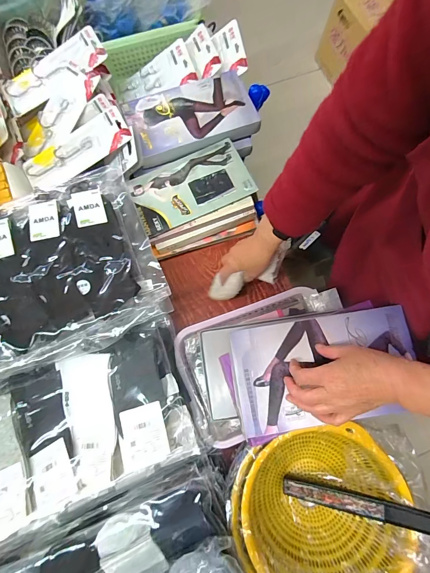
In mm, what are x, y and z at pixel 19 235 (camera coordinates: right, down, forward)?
(-350, -92, 550)

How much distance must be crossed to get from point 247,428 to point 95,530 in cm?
27.8

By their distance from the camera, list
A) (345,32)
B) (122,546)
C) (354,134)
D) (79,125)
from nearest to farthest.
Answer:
(354,134), (122,546), (79,125), (345,32)

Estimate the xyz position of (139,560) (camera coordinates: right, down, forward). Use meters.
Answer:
(-0.109, 0.395, 0.441)

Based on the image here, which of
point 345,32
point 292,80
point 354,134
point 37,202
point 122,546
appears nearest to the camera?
point 354,134

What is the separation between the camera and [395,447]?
47.8 centimetres

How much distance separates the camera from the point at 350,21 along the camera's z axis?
4.026ft

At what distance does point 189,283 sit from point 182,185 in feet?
0.690

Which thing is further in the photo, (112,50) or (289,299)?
(112,50)

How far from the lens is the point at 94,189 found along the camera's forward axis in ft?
1.913

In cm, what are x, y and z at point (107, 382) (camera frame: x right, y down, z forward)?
(-18.3, 16.3, 52.3)

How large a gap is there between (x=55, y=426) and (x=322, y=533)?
48.9 cm

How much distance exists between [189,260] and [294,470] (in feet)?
1.531

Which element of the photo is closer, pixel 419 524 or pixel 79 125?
pixel 419 524

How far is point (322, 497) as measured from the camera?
1.659 feet

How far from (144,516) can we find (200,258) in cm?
48.3

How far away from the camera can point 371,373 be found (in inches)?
14.67

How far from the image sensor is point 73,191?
579 mm

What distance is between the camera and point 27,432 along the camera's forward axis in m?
0.491

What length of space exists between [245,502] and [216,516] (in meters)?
0.049

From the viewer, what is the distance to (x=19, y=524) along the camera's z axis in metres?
0.453

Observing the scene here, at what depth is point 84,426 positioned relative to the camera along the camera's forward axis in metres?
0.500

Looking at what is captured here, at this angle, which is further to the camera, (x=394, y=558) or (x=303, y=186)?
(x=394, y=558)
